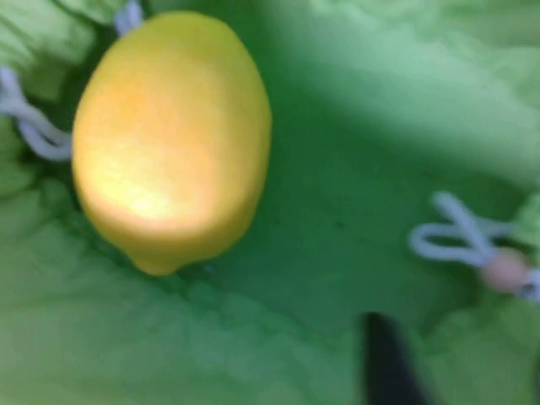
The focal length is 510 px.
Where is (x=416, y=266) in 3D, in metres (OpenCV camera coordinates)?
(0.066, 0.024, 0.230)

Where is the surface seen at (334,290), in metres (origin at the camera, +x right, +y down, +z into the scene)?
(0.031, 0.036, 0.236)

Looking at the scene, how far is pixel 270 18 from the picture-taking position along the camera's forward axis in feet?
0.69

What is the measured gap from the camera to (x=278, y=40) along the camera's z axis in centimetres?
21.1

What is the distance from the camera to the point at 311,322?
241 mm

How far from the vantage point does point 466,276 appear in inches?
8.98

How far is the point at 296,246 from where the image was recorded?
0.767ft

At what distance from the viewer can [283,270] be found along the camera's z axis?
23.7 cm

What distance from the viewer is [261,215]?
0.23m

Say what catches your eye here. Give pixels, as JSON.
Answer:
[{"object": "bead", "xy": [502, 271]}, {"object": "lemon", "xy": [169, 135]}]

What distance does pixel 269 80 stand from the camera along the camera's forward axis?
0.708ft
